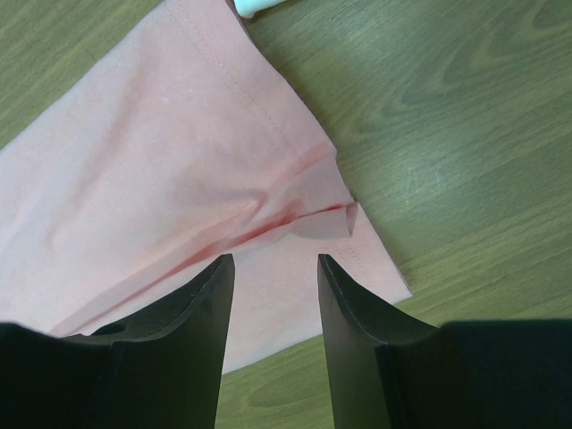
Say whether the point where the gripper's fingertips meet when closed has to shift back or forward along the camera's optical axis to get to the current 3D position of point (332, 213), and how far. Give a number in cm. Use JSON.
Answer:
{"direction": "forward", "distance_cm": 5.3}

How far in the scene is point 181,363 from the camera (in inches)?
3.09

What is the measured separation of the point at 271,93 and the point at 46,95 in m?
0.13

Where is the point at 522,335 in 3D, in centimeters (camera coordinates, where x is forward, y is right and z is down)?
(3.3, 2.2, 1.1)

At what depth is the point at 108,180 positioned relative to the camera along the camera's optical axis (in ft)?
0.70

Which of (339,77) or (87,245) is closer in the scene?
(339,77)

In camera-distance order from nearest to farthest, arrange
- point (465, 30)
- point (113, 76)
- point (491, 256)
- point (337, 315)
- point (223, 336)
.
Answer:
point (337, 315) → point (223, 336) → point (465, 30) → point (113, 76) → point (491, 256)

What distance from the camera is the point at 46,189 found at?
219 millimetres

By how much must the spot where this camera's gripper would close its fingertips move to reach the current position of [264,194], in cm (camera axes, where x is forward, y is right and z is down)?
(5.8, -0.8, -3.3)

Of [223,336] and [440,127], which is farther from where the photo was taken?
[440,127]

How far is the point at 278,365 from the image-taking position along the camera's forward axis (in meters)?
0.26

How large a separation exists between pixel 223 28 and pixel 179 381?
16.3 cm

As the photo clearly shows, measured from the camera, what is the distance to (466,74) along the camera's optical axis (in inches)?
6.87

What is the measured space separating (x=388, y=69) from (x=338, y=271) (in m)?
0.11

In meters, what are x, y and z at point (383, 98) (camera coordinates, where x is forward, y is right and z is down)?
(0.183, 0.050, -0.061)

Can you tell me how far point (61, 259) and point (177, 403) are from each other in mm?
209

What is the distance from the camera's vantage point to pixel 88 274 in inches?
9.47

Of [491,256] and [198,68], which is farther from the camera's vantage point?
[491,256]

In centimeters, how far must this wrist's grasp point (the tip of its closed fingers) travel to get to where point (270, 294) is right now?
8.9

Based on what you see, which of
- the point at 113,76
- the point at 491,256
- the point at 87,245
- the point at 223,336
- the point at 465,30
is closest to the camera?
the point at 223,336

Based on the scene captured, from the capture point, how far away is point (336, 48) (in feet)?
0.58

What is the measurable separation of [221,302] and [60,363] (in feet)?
0.26

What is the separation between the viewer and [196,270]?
0.23 m

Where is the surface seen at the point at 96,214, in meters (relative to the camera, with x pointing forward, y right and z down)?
(0.222, -0.123, -0.001)

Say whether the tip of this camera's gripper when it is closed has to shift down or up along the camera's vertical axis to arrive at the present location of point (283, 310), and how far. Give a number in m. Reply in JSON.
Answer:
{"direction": "down", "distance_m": 0.043}

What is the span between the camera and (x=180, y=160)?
0.668ft

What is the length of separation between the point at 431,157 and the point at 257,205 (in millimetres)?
102
